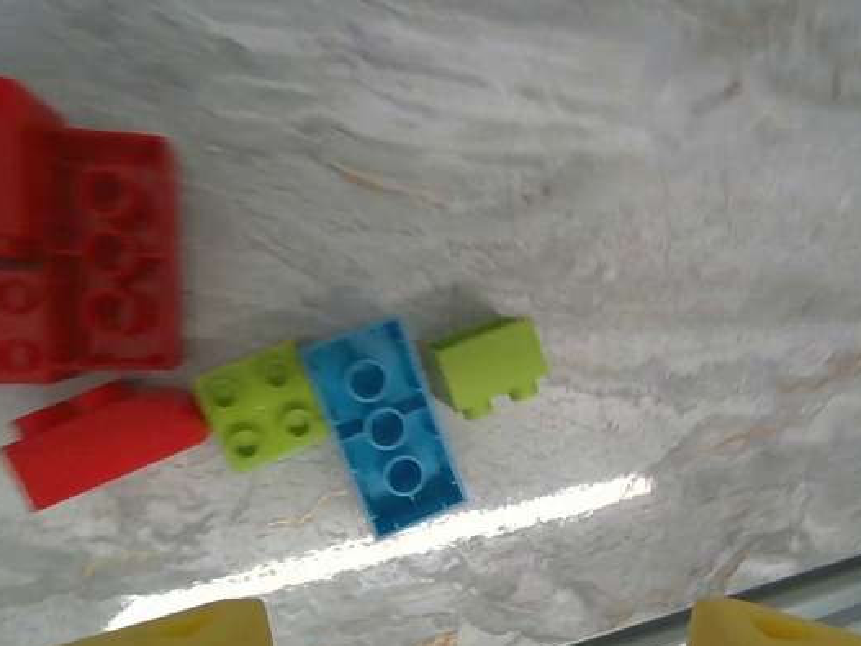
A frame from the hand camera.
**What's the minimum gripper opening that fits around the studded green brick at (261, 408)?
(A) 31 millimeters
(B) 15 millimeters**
A

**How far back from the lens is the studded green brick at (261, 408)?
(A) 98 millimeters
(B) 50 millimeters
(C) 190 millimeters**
C

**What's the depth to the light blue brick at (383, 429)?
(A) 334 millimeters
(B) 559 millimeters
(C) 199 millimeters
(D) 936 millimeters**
C

